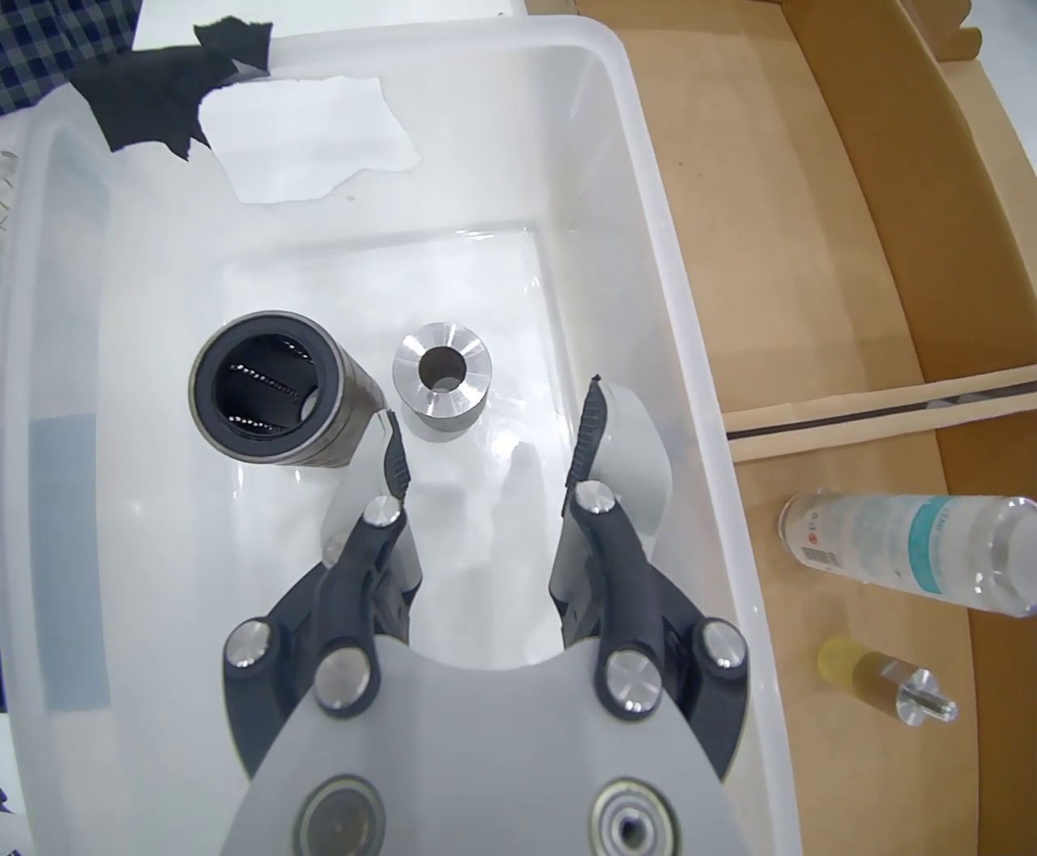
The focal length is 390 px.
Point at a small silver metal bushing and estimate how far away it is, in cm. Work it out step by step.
Pixel: (441, 377)
Edges: (407, 336), (481, 410)
Size in pixels = sqrt((481 - 407)**2 + (410 - 336)**2) = 105 px
Real size ~ 4.1 cm
Distance = focal length * real size / size in pixels = 390 * 4.1 / 105 = 15.2 cm
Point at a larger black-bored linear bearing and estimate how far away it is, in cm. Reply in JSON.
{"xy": [270, 400], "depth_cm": 14.9}
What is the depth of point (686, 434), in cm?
10.9
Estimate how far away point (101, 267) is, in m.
0.13
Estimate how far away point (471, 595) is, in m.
0.19
